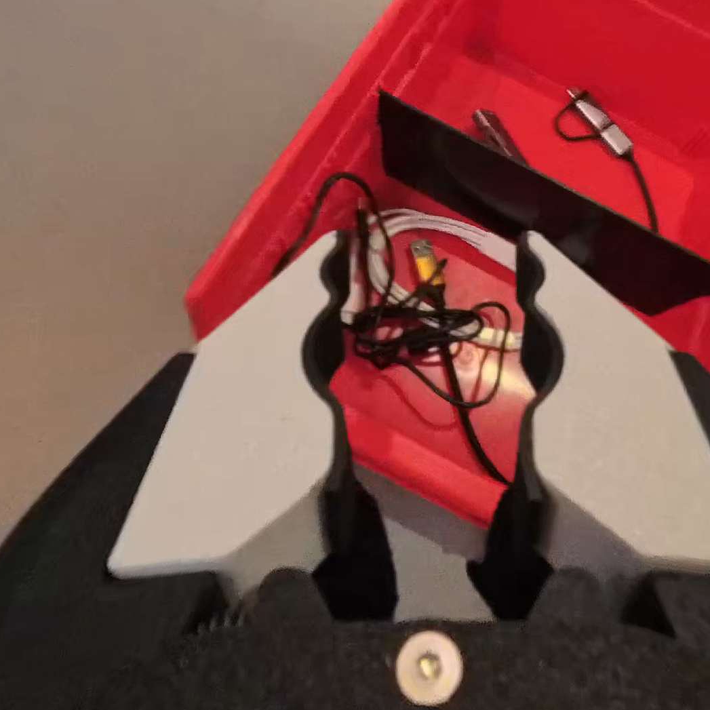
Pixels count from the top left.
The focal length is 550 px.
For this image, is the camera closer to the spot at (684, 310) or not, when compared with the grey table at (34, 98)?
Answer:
yes
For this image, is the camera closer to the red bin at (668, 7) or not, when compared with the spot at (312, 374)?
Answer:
no
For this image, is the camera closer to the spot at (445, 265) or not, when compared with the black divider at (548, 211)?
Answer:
no
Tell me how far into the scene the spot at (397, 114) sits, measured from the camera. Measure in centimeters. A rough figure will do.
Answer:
Somewhere near 25 cm.
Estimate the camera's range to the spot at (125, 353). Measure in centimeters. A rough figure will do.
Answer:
About 30 cm from the camera.
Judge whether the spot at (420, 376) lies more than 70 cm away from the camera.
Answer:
no
